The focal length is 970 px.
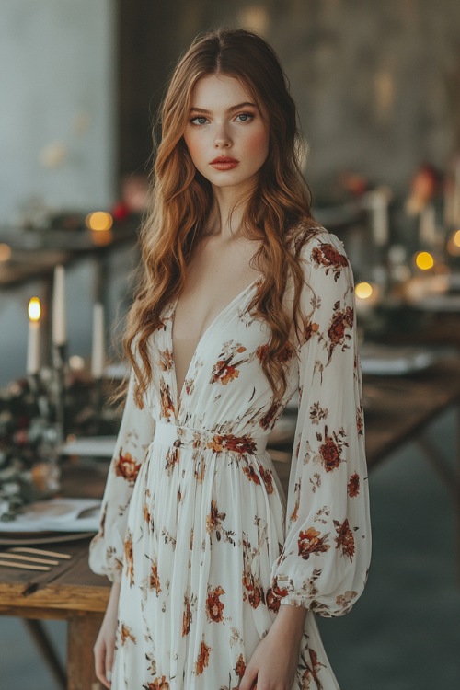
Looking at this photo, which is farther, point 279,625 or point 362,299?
point 362,299

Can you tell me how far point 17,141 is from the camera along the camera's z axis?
9852 mm

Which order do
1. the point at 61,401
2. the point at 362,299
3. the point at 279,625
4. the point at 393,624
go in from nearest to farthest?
the point at 279,625 → the point at 61,401 → the point at 393,624 → the point at 362,299

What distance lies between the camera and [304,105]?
33.7ft

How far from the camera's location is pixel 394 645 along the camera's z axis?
3.34 metres

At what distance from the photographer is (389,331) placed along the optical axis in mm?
4008

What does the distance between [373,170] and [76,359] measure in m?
7.35

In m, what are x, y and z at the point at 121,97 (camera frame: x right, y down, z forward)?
(-1.13, -2.58, 10.12)

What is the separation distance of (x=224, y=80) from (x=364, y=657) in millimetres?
2358

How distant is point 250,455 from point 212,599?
21 cm

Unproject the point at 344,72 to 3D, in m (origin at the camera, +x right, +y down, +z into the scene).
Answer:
(1.19, -2.83, 10.05)

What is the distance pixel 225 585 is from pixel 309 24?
951 cm

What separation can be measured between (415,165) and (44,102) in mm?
3823

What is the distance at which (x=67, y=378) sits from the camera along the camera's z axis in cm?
263

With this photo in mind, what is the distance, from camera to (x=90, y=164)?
988 centimetres

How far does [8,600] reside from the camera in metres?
1.57

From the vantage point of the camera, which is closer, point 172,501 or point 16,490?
point 172,501

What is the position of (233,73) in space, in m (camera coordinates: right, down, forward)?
(0.00, -0.40, 1.42)

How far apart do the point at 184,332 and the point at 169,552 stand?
33cm

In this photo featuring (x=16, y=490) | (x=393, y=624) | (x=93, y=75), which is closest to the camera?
(x=16, y=490)

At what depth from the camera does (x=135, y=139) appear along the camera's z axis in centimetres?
1038

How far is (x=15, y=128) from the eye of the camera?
9.83 meters

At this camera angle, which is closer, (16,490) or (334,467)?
(334,467)
